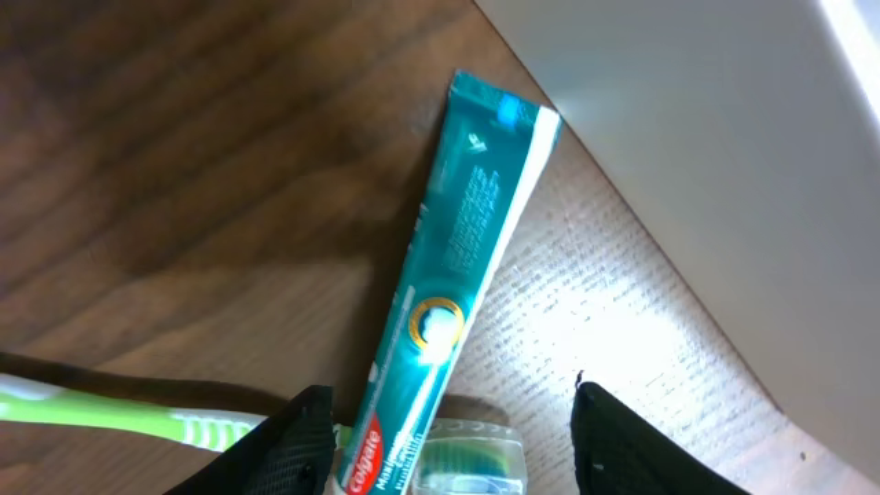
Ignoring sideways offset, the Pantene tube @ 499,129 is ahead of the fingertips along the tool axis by 0.058 m.
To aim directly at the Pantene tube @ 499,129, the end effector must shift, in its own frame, up.
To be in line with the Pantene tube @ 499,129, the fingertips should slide 0.017 m right.
